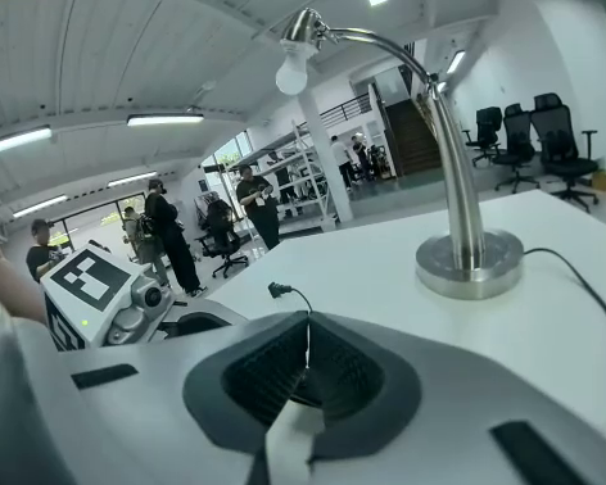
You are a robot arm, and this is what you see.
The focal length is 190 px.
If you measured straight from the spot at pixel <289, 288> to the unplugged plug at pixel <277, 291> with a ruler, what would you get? 0.9 in
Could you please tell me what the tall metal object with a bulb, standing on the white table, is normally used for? Lighting up a work area
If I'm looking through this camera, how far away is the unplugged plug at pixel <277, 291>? Maybe 13.8 in.
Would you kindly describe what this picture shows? A wide-angle view from a gripper shows a white table with a metal lamp and a small black connector on a cable, while several people stand in a bright room with office chairs behind it.
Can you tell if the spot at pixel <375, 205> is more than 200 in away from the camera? no
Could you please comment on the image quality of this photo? The photo is bright but slightly soft, with strong wide-angle distortion.
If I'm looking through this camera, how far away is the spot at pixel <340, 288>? Roughly 12.3 in.
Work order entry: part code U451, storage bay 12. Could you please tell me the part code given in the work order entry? U451
